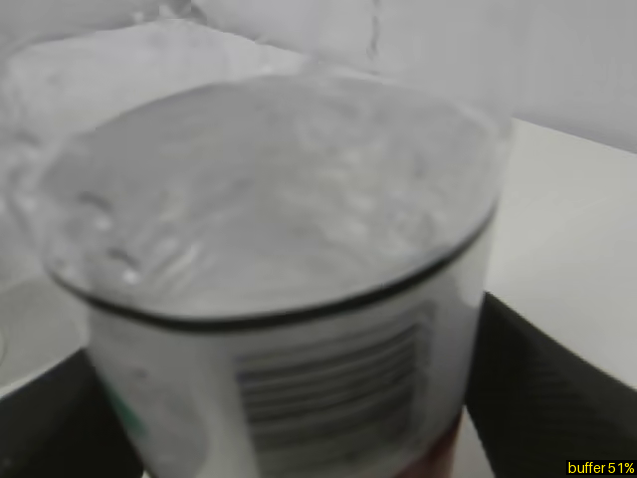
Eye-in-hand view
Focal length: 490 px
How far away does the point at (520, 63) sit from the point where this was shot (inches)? 14.4in or so.
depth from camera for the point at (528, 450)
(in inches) It's 3.4in away.
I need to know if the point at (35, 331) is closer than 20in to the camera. Yes
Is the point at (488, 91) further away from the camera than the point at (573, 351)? Yes
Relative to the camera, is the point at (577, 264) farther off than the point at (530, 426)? Yes
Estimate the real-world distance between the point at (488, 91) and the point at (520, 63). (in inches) roughly 1.4in
